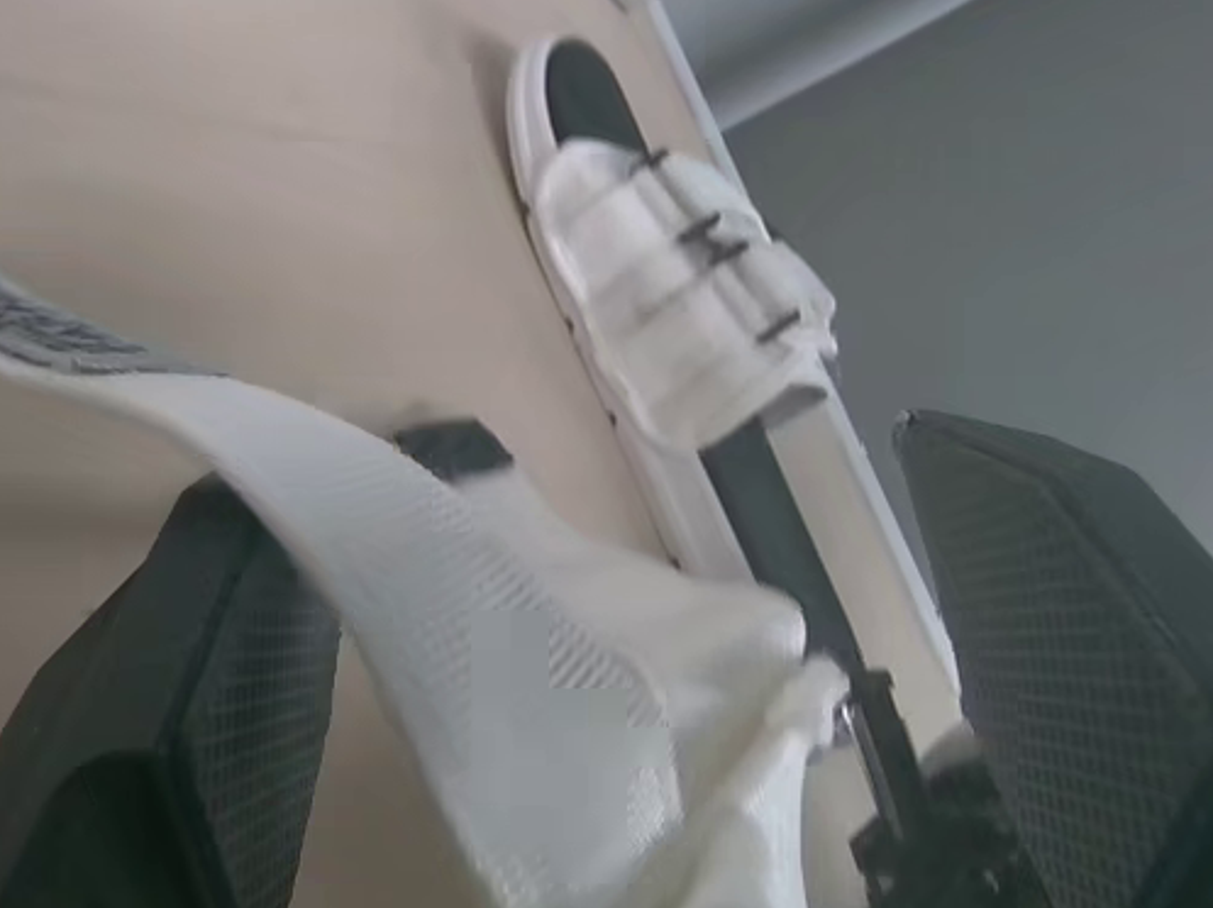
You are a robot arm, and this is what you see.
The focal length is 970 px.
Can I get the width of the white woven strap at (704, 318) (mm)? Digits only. 71
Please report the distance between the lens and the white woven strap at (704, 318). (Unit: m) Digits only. 0.305
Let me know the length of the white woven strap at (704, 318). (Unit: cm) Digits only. 10.7
